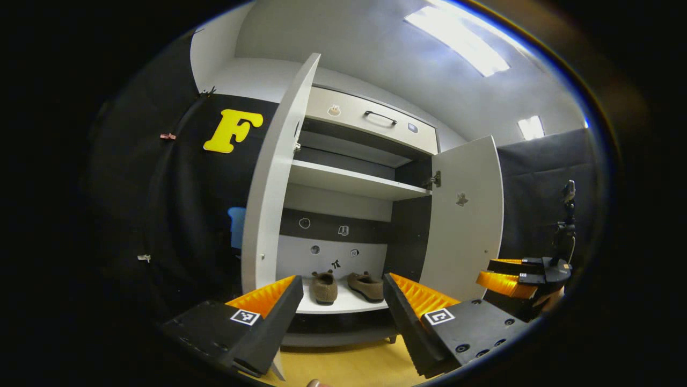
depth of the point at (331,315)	58 cm
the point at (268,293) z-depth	10 cm
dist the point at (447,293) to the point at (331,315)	51 cm
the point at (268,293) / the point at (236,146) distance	86 cm
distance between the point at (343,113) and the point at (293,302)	53 cm
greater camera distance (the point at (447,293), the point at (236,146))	the point at (236,146)
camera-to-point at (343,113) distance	47 cm
